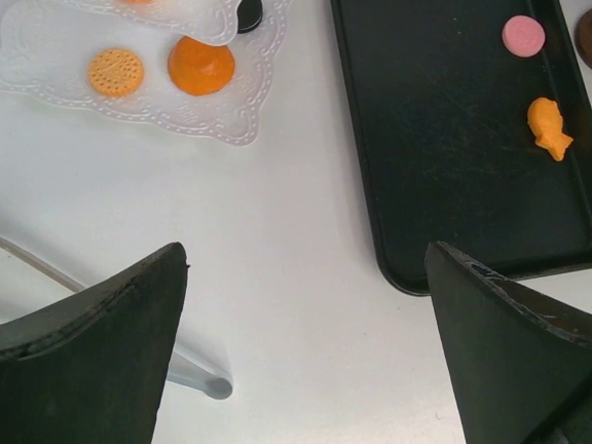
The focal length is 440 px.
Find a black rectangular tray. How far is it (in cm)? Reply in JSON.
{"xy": [465, 187], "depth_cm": 42.6}
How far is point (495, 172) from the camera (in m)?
0.433
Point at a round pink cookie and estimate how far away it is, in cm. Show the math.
Pixel: (522, 30)
Edges: (504, 27), (541, 45)
Size in pixels = √((541 − 504)² + (45 − 27)²) = 41 px
True size ≈ 4.4 cm
Distance = focal length × true size ÷ size in pixels = 440 × 4.4 ÷ 41 = 47.2 cm
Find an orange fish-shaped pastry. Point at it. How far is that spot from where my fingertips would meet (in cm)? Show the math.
Where the fingertips would meet: at (307, 251), depth ≈ 14.9 cm
Orange fish-shaped pastry: at (544, 114), depth ≈ 43.2 cm
Forward = object depth − fingertip depth = 43.2 − 14.9 = 28.3 cm
Right of the fingertips ≈ 23.0 cm
Down from the fingertips ≈ -10.1 cm
Distance = √(forward² + right² + down²) = √(28.3² + 23.0² + (-10.1)²) = 37.8 cm
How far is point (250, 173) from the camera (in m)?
0.407
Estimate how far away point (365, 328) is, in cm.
38.7
